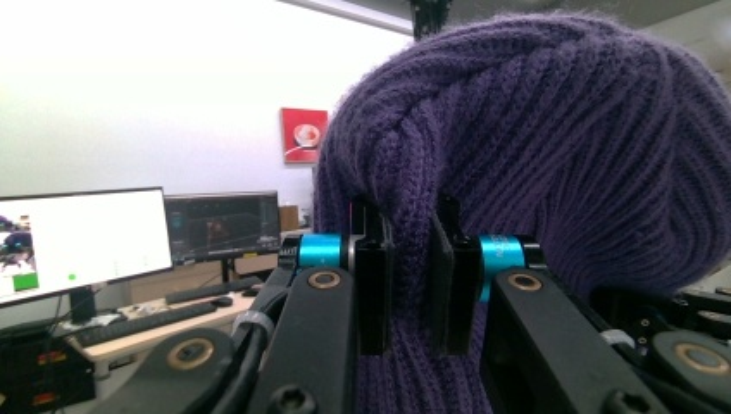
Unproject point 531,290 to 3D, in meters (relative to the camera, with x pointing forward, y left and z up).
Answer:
(0.071, -0.032, -0.016)

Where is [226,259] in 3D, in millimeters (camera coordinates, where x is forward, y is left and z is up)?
(1786, 656, -259)

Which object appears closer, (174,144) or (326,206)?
(326,206)

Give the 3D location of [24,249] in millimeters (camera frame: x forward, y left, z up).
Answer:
(1243, 1137, -147)

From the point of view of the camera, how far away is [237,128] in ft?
9.96

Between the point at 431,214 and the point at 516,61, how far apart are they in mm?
45

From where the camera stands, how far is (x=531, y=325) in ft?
0.20

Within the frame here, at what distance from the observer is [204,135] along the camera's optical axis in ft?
9.49

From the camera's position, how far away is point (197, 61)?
2.88 metres

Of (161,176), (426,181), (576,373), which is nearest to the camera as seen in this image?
(576,373)

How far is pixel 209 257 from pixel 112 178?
1374 mm

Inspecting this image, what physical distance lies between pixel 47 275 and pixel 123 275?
230 mm

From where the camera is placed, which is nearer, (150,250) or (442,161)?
(442,161)

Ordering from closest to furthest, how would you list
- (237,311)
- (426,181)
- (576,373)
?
(576,373)
(426,181)
(237,311)

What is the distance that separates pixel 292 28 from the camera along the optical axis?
10.889ft

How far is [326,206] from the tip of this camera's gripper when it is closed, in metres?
0.03

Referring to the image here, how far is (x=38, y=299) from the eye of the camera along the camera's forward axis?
49.81 inches

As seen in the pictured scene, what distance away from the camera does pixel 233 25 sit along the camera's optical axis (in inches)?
119.23

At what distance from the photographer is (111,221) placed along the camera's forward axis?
1.43 meters

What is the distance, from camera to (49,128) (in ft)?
7.82

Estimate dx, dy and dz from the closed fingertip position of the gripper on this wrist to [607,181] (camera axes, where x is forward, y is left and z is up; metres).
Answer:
(0.001, -0.064, 0.014)

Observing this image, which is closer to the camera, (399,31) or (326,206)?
(326,206)

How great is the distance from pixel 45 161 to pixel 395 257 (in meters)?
3.07

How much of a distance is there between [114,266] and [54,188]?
145.9 centimetres

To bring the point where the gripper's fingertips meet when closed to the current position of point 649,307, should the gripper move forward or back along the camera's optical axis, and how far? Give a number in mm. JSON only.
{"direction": "forward", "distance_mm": 49}

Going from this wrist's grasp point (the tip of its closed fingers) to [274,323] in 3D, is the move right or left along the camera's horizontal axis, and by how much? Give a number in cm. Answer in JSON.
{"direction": "left", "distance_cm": 2.8}

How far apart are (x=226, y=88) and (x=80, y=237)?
1.95 metres
